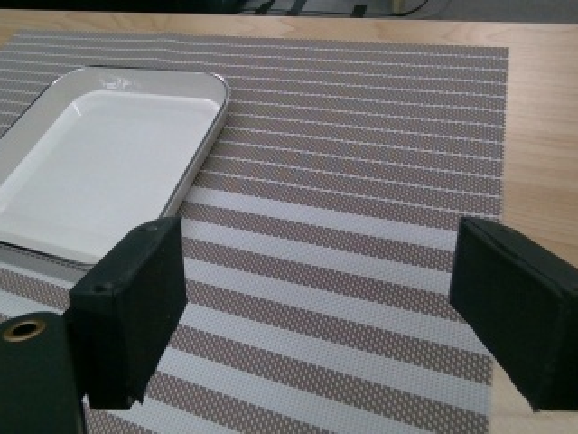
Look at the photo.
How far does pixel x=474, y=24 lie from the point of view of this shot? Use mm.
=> Approx. 280 mm.
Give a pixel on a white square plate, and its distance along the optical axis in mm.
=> x=98, y=154, 266 mm
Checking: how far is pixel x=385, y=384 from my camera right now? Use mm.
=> Approx. 160 mm.
